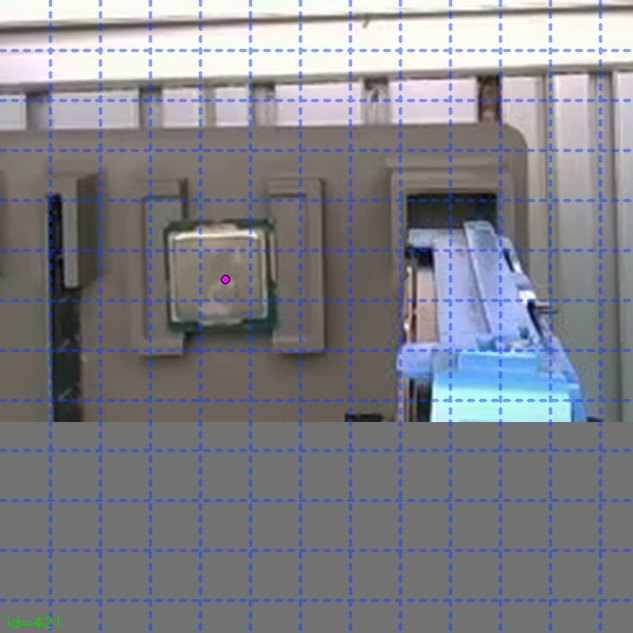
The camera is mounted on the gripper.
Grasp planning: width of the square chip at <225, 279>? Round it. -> 0.04 metres
